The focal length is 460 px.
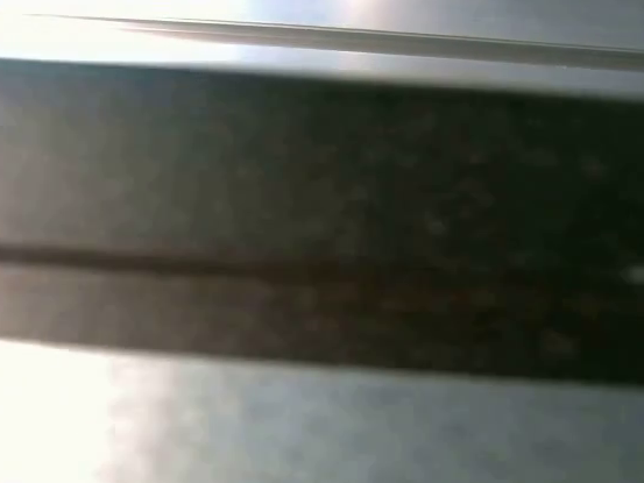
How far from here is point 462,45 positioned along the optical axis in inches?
7.93

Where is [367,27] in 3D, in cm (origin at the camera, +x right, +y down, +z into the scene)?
(2.0, -9.3, 20.1)

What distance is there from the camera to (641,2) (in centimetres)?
20.3

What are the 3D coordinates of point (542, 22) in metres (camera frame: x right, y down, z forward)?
(0.095, -0.095, 0.202)

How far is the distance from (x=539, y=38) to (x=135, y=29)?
17.7cm

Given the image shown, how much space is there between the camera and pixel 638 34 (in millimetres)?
203

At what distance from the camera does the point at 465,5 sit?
20.1 cm

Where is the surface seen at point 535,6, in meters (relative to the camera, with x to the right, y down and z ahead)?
(0.092, -0.101, 0.201)

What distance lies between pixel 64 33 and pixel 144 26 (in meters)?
0.036

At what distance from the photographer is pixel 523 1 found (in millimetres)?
201

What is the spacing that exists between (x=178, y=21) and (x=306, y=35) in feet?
0.186

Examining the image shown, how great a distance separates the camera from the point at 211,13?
0.652ft

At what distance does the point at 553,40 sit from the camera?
0.663 feet

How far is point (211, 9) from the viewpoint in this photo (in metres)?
0.199

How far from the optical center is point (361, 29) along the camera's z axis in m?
0.201
